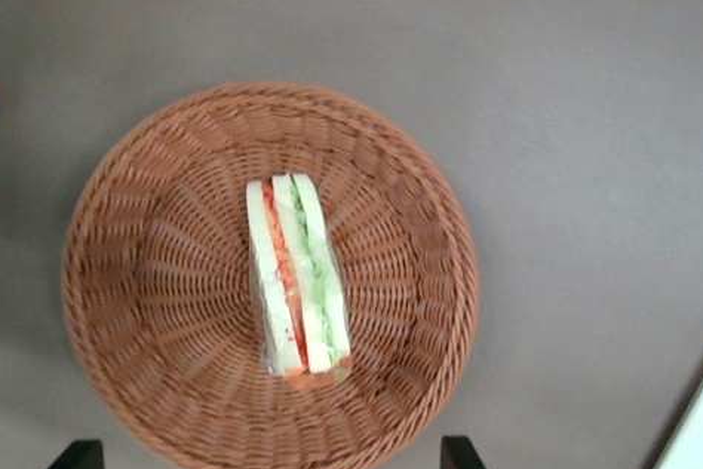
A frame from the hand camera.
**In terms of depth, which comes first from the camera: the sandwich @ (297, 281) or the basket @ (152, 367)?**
the sandwich

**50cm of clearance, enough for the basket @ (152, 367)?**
yes

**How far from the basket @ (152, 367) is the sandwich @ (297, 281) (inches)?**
6.6in

